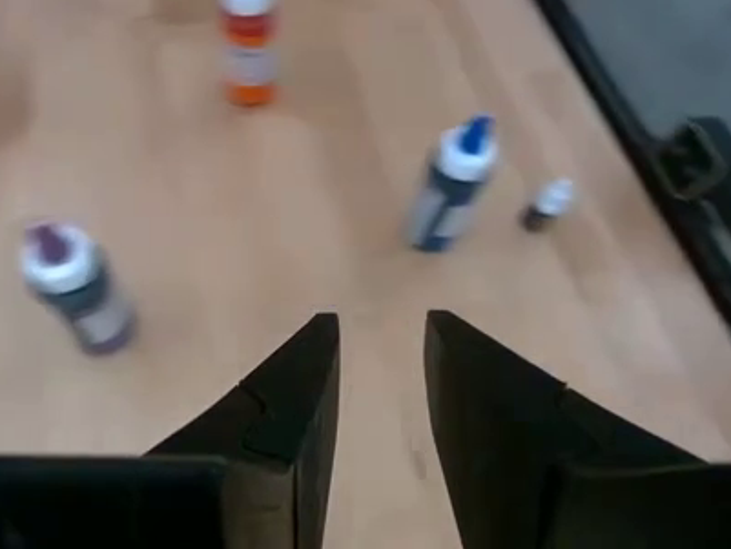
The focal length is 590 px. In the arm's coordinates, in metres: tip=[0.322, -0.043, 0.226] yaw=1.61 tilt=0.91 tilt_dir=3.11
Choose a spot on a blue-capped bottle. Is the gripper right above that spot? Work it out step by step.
Blue-capped bottle: at (463, 154)
Going straight down, the gripper lands at: (308, 502)
Offset right in the picture ≈ 0.074 m
Offset up in the picture ≈ 0.160 m
Picture right, in the arm's axes = (cos(yaw), sin(yaw)) = (cos(1.61), sin(1.61)) = (-0.039, 0.999)
Picture up, in the arm's axes = (-sin(yaw), cos(yaw)) = (-0.999, -0.039)
Move = offset right × picture right + offset up × picture up = 0.074 × (-0.039, 0.999) + 0.160 × (-0.999, -0.039) = (-0.163, 0.068) m
New position = tip + move = (0.322, -0.043) + (-0.163, 0.068) = (0.159, 0.025) m
Length of the move = √((-0.163)² + 0.068²) = 0.177 m
Lined up (within 0.02 m)? 0.177 ≥ 0.02, so no
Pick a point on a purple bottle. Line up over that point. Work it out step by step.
Purple bottle: at (62, 259)
Going straight down, the gripper lands at: (308, 502)
Offset right in the picture ≈ -0.115 m
Offset up in the picture ≈ 0.083 m
Picture right, in the arm's axes = (cos(yaw), sin(yaw)) = (cos(1.61), sin(1.61)) = (-0.039, 0.999)
Picture up, in the arm's axes = (-sin(yaw), cos(yaw)) = (-0.999, -0.039)
Move = offset right × picture right + offset up × picture up = -0.115 × (-0.039, 0.999) + 0.083 × (-0.999, -0.039) = (-0.078, -0.118) m
New position = tip + move = (0.322, -0.043) + (-0.078, -0.118) = (0.244, -0.161) m
Length of the move = √((-0.078)² + (-0.118)²) = 0.141 m
Lined up already (within 0.02 m)? 0.141 ≥ 0.02, so no
